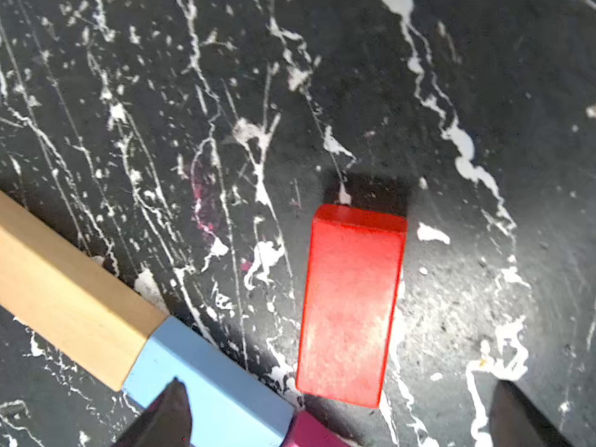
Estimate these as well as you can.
In the tool frame, the up-or-down offset from the tool line to the red block @ (357,239) is 12 mm up.
Looking through the camera, the red block @ (357,239) is about 127 mm away.
Measured left/right from the fingertips, the red block @ (357,239) sits 4 mm to the right.
